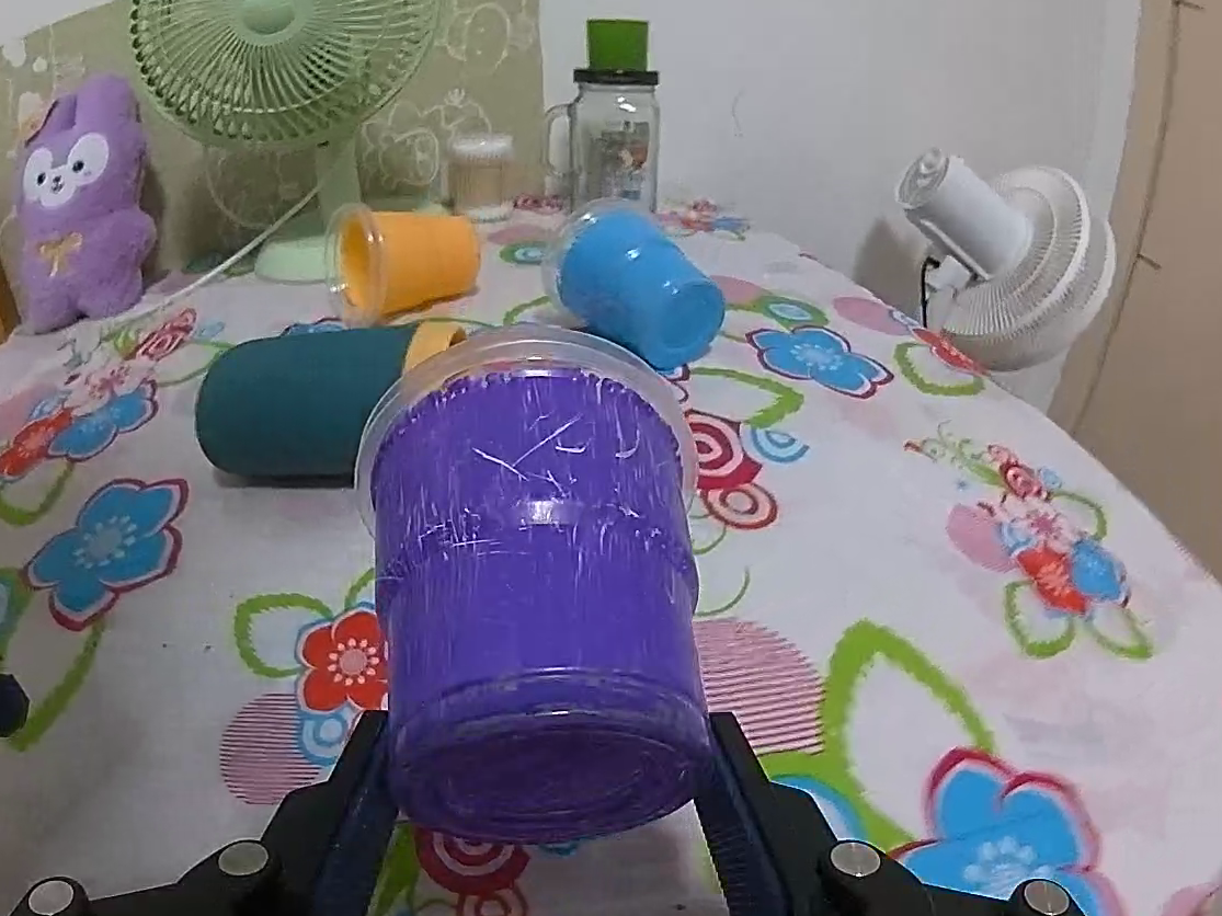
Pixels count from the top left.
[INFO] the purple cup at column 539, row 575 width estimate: 5.7 cm
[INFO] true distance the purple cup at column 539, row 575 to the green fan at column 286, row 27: 40.9 cm
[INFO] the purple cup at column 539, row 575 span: 10.1 cm
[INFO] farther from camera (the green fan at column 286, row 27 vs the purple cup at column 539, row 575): the green fan
